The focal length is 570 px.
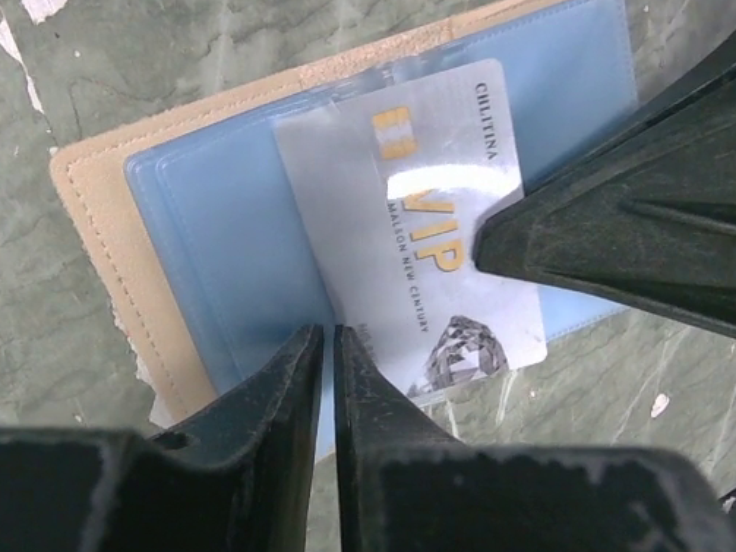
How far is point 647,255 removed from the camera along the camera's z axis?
5.25 inches

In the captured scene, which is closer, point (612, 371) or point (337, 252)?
point (337, 252)

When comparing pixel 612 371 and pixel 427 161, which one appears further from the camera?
pixel 612 371

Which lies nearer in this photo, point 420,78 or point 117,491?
point 117,491

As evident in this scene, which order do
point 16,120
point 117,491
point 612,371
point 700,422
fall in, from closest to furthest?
point 117,491 → point 16,120 → point 612,371 → point 700,422

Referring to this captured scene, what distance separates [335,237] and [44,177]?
6.7 cm

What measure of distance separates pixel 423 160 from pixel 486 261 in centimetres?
3.0

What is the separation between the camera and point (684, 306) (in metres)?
0.132

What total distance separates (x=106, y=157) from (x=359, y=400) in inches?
3.04

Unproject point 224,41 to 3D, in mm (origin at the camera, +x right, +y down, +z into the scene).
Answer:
(-33, -53, 128)

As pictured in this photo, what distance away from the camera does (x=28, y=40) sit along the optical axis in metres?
0.112

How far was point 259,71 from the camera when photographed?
13.3cm

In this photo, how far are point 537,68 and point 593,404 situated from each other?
4.99 inches

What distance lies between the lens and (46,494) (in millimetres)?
35

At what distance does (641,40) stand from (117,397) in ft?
0.605

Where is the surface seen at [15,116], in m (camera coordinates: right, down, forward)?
(-0.073, -0.033, 0.115)

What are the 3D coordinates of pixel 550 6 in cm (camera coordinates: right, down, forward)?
(4.9, -7.2, 15.3)

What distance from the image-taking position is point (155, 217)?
0.424ft

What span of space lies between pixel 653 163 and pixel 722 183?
0.015m

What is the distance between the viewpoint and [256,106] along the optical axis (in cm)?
13.2

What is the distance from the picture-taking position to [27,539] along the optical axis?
33 millimetres

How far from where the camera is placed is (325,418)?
162 millimetres

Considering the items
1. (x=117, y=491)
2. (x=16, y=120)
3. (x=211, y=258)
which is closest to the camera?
(x=117, y=491)
